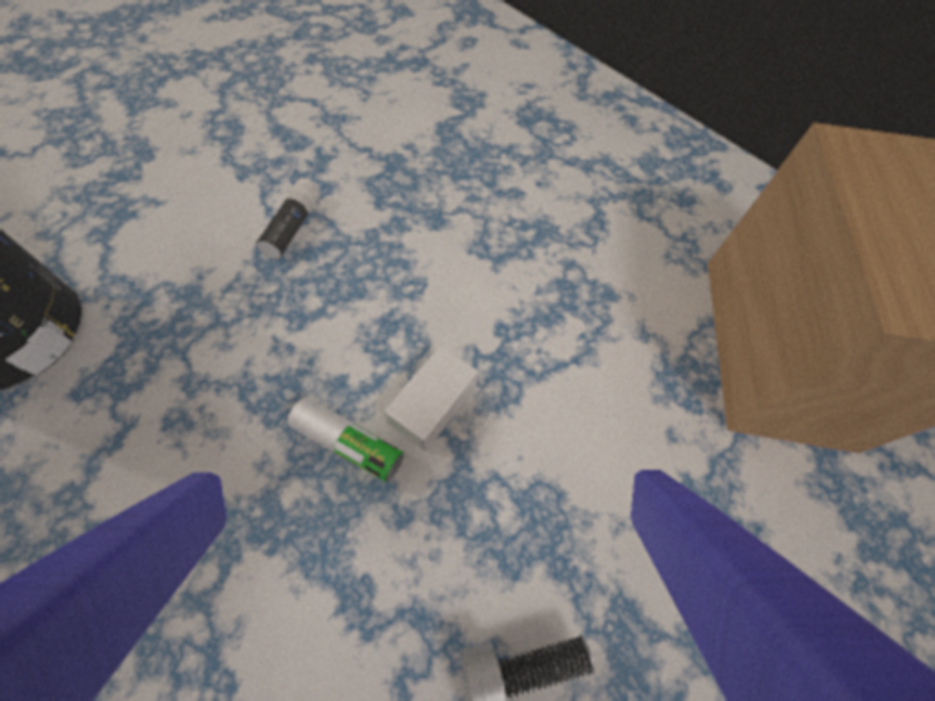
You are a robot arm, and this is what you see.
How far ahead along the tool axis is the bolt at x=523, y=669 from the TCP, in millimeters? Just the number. 14
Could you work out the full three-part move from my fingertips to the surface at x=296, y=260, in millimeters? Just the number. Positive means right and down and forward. (-83, -51, 149)
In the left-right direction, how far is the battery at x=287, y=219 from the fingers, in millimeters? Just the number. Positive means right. -87
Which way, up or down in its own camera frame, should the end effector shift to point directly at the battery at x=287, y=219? up
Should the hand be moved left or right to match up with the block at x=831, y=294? right
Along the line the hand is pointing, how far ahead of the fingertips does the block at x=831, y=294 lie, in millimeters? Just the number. 53
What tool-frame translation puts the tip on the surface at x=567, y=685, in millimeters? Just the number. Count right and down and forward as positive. (45, 88, 21)
